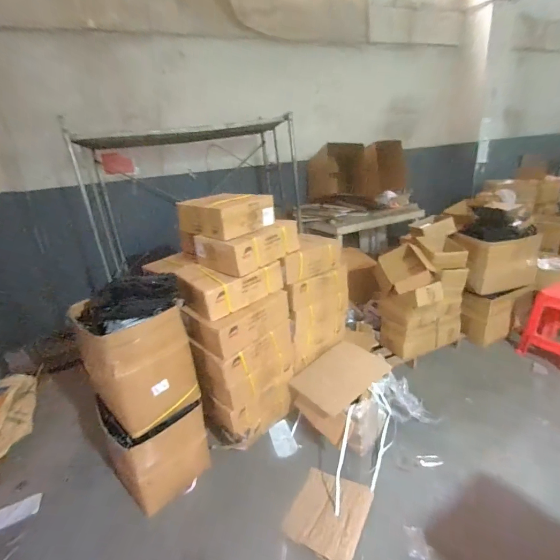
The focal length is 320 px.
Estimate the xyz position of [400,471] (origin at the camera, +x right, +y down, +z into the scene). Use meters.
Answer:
(0.602, 0.965, 1.649)

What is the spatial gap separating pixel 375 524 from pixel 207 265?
4.564 feet

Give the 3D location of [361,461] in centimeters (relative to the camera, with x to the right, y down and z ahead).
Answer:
(42.0, 94.5, 169.8)

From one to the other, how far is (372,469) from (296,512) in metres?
0.461

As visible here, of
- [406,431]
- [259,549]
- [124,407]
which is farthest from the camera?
[406,431]

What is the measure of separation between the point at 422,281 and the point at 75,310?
2054 mm

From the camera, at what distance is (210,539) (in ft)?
5.291

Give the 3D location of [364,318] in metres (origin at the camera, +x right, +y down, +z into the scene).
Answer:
(0.716, 0.329, 2.771)

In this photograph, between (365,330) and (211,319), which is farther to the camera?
(365,330)

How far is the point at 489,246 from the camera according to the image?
2.401 meters

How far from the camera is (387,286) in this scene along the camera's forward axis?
7.632 ft

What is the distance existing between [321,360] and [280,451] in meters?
0.588

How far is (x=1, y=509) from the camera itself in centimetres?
156.1

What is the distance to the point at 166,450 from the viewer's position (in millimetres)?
1544

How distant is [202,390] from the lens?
5.310 ft

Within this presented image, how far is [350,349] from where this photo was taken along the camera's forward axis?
6.824ft

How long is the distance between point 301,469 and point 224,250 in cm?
123.9

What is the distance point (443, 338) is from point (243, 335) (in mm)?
1664

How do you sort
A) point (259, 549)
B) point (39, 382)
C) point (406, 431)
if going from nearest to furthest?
point (259, 549) < point (406, 431) < point (39, 382)

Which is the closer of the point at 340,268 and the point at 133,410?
the point at 133,410

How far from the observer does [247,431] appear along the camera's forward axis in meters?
1.686

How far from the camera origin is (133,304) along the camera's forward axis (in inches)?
54.36

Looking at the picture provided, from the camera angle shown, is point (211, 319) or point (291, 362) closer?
point (211, 319)
